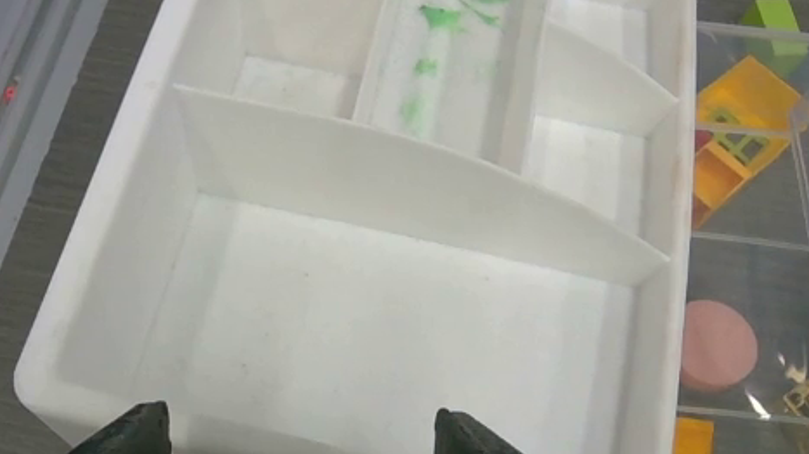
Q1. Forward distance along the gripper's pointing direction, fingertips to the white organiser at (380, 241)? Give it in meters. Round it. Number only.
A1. 0.10

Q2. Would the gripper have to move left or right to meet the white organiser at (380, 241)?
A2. right

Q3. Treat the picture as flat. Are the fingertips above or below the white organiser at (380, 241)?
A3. below

